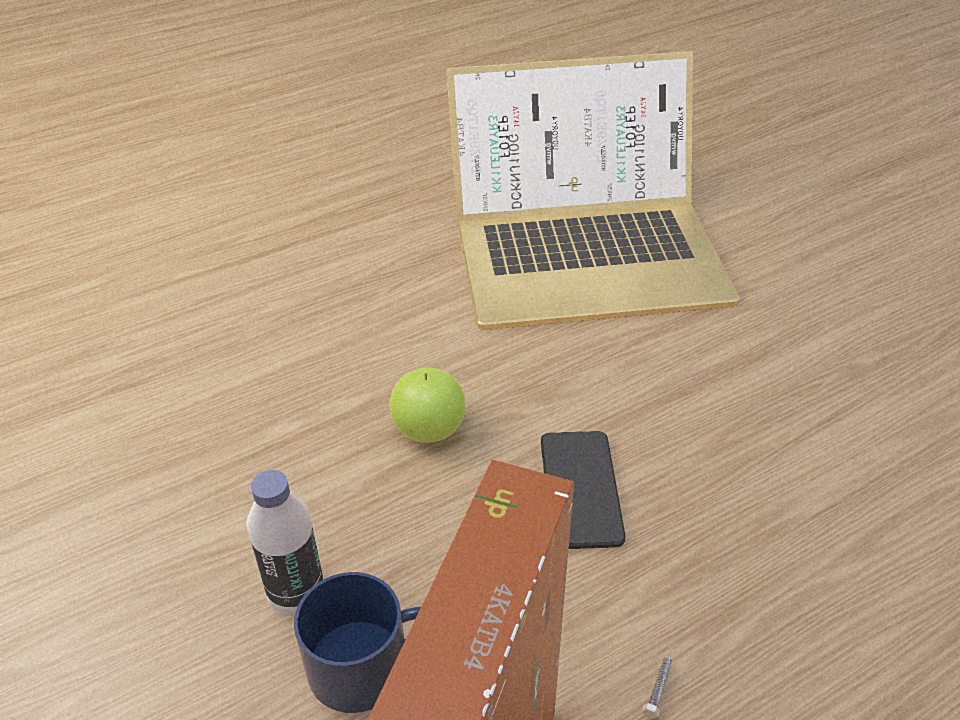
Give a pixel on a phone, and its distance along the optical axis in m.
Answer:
[591,486], 0.965 m

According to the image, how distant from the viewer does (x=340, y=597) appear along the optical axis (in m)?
0.827

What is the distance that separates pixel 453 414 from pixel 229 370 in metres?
0.297

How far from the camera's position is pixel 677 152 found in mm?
1310

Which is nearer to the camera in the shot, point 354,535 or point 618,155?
point 354,535

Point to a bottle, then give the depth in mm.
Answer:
[282, 542], 795 mm

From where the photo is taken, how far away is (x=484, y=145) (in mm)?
1278

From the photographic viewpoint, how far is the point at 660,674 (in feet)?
2.660

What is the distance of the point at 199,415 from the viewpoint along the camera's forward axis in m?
1.057

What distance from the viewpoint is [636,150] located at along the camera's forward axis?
1303 mm

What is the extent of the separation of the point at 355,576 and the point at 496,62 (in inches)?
45.00

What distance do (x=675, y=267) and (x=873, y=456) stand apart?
1.163 ft

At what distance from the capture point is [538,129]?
1279 mm

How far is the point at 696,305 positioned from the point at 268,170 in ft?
2.225

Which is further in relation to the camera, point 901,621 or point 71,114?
point 71,114

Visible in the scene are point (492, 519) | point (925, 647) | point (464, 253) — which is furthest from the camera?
point (464, 253)

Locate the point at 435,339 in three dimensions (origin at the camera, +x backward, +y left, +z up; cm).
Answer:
(-114.6, 5.4, 2.5)

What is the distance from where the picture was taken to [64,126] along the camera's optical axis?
1541mm

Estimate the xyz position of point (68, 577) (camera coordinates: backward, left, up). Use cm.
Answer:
(-90.2, 39.1, -20.6)
